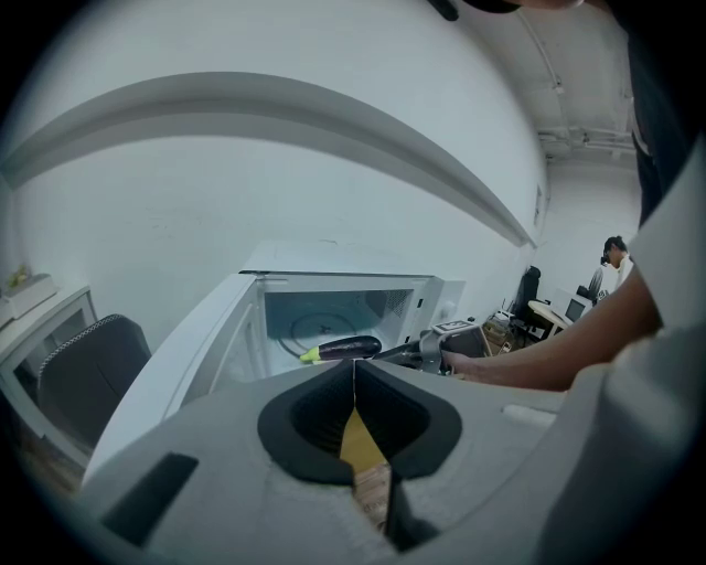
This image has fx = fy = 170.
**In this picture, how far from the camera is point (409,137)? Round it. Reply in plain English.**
Measured from the camera, point (409,137) is 54 cm away.

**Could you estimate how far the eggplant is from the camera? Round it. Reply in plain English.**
Seen from the camera, the eggplant lies at a depth of 32 cm.

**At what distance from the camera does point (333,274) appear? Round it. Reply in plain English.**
The image puts point (333,274) at a depth of 25 cm.

